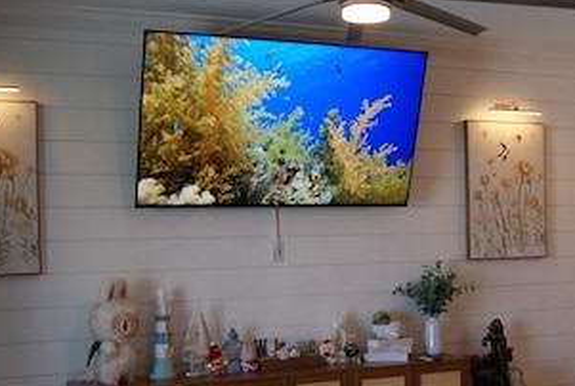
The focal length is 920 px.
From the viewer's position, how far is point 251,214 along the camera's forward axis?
5.47 metres

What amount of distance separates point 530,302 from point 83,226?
2.95 m

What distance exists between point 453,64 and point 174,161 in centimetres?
200

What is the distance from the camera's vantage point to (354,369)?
5.14 m

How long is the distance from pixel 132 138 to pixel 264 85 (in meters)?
0.80

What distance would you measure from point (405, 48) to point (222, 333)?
211 centimetres

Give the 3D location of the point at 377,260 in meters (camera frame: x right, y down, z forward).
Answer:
(0.56, 0.42, 5.74)

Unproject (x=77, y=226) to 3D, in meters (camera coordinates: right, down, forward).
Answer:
(-1.12, 0.19, 5.17)

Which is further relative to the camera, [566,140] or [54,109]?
[566,140]

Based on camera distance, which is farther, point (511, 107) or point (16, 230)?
point (511, 107)

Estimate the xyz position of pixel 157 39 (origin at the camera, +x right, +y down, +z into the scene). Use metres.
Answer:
(-0.66, -0.79, 4.94)

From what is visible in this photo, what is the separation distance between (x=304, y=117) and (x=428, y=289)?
1296 mm

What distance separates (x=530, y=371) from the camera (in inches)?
240

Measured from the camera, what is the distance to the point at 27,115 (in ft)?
16.6

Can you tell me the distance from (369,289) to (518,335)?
1.16 m

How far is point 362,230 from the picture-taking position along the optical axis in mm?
5714

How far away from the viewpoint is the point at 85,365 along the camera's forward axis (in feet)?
16.8

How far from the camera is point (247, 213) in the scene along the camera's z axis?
5466 mm

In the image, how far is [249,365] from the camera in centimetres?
512

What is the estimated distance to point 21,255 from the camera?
501 centimetres

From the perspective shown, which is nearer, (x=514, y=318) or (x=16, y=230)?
(x=16, y=230)
